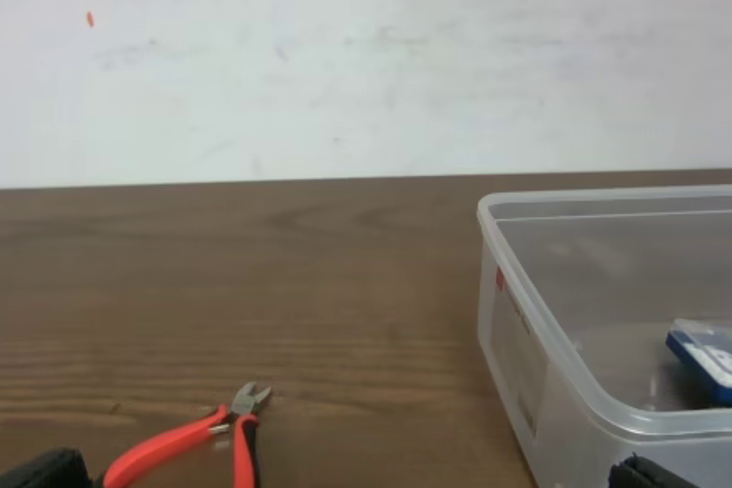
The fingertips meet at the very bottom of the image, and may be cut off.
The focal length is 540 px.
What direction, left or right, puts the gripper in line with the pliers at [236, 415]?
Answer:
Left!
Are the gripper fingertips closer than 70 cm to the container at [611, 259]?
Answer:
Yes
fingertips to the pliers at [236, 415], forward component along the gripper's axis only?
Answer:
Something like 17.5 cm.
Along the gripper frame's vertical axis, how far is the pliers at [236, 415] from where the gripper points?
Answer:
Move 12.7 cm down.
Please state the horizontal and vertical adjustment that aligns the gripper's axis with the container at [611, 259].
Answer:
You'd move 17.2 cm right and 6.6 cm down.
